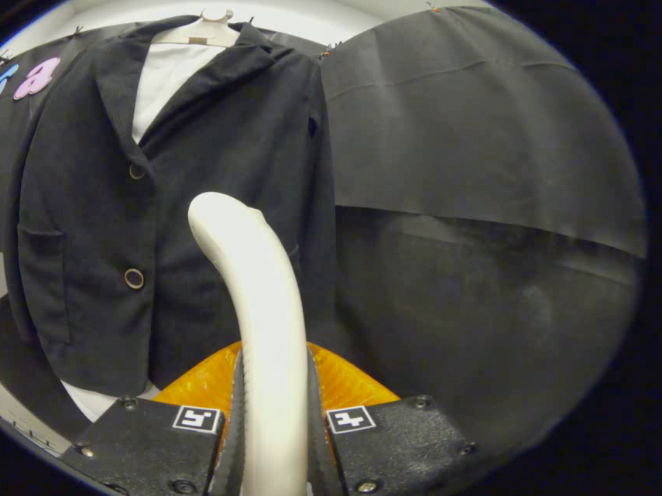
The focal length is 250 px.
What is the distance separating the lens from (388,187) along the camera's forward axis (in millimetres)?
503

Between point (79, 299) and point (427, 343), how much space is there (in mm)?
532

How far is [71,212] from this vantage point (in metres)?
0.146

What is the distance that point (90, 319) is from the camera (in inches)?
6.56

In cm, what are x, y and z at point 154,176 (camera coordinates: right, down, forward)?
(-17.8, -8.7, 19.9)

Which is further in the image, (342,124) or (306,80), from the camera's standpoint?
(342,124)

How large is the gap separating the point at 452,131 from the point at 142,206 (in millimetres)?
500

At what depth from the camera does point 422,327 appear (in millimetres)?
420

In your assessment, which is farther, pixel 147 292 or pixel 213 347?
pixel 213 347

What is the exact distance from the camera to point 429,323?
0.410 m

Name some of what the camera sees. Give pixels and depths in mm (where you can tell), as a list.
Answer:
- light hanger [200, 32]
- white garment steamer [258, 310]
- white shirt [166, 77]: 178 mm
- dark jacket [104, 233]: 172 mm

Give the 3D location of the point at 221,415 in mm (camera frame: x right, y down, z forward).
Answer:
(-33, 66, 60)

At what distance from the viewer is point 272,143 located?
0.265m

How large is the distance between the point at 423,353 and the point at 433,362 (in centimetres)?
3.0

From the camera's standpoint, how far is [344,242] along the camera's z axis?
0.606 metres

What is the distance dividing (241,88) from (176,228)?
0.209 metres

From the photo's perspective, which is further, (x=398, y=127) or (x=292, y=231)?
(x=398, y=127)

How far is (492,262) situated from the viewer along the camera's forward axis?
0.333 m
